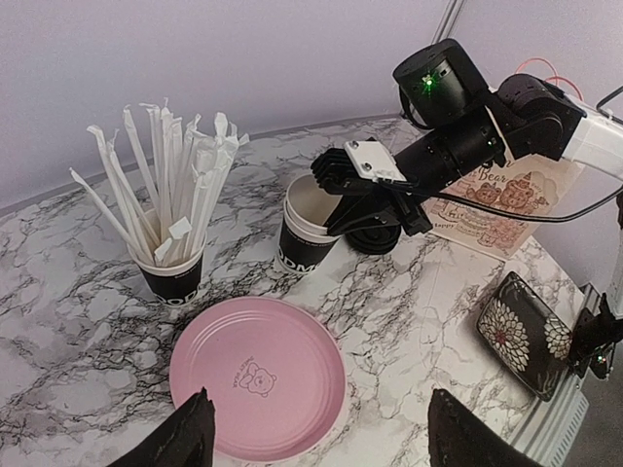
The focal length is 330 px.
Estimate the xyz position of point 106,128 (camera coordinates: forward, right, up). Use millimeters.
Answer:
(462, -361, 191)

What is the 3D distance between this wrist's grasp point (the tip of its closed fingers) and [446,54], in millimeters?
271

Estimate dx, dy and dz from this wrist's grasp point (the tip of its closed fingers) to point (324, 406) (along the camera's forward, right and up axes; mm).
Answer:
(254, 7, -139)

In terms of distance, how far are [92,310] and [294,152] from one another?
0.47 m

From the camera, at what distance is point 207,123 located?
0.59 meters

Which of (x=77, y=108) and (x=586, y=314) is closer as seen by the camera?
(x=77, y=108)

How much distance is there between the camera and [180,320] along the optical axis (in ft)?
1.24

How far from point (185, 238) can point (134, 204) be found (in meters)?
0.07

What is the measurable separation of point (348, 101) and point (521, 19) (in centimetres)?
51.0

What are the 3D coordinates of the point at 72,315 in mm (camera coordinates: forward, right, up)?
(335, -315, -97)

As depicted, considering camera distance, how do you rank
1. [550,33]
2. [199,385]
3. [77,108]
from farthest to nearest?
[550,33] > [77,108] > [199,385]

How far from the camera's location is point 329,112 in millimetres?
768

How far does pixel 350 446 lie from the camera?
32.8cm

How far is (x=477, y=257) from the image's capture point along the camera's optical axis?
58.5 cm

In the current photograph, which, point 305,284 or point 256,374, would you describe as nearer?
point 256,374

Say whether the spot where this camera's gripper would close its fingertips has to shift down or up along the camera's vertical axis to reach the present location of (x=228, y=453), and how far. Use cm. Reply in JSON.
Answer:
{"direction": "down", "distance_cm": 16.1}

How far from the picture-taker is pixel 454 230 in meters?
0.58

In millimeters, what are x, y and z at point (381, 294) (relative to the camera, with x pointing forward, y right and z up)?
(478, 94, -80)

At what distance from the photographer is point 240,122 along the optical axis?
63.9 centimetres

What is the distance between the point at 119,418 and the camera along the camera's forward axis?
0.28m

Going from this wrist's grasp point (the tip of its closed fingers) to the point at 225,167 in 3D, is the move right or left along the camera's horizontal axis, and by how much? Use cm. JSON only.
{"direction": "left", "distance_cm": 7.9}

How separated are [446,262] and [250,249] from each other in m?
0.34

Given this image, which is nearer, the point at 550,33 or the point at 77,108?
the point at 77,108

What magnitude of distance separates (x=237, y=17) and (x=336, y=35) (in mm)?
232

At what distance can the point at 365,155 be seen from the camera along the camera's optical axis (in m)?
0.27

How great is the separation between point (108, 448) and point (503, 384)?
53.8 cm

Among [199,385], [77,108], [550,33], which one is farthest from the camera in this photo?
[550,33]
